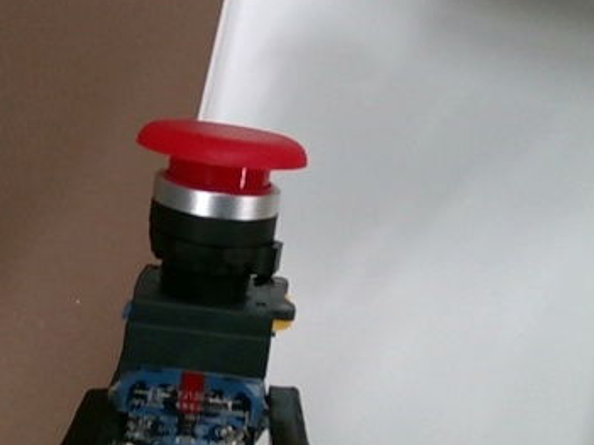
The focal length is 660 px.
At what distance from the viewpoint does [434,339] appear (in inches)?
10.83

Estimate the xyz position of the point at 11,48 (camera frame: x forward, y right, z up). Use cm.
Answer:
(33.5, -15.4, 9.4)

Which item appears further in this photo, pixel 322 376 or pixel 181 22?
pixel 181 22

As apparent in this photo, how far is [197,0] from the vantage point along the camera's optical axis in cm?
34.3

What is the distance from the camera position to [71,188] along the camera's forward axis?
0.353 metres

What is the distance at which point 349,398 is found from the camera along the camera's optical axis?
0.275 m

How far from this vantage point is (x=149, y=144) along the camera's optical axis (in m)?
0.141

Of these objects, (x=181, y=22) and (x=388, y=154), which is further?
(x=181, y=22)

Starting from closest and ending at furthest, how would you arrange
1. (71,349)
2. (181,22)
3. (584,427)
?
(584,427) < (181,22) < (71,349)

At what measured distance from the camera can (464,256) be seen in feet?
0.886

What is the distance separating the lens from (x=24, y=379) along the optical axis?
0.370 m

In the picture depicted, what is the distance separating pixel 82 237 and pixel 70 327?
2.08 inches

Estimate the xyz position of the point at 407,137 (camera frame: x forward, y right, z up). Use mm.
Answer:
(259, 42, 33)

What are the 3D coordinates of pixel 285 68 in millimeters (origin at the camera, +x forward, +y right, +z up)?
(244, -5, 58)

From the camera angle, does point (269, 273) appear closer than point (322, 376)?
Yes

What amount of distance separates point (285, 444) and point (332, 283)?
0.445 ft

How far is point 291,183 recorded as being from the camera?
0.256 meters

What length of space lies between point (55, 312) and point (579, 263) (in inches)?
10.54

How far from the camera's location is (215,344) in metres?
0.139

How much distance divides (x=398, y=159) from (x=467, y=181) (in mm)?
29

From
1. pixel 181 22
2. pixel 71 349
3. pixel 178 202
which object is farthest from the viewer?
pixel 71 349
